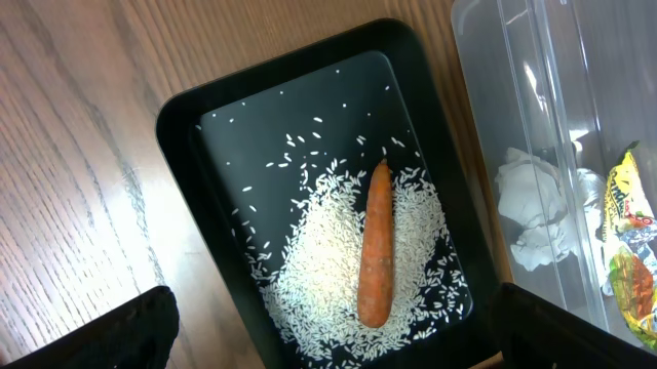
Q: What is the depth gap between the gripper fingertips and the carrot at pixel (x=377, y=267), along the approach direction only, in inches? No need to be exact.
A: 5 inches
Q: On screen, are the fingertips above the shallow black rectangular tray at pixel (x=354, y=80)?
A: no
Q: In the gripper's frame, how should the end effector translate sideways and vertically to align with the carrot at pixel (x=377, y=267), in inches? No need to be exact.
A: right by 1 inch, down by 4 inches
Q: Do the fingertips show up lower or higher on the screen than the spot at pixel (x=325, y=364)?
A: higher
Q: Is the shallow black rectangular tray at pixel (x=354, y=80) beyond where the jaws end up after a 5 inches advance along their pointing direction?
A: yes
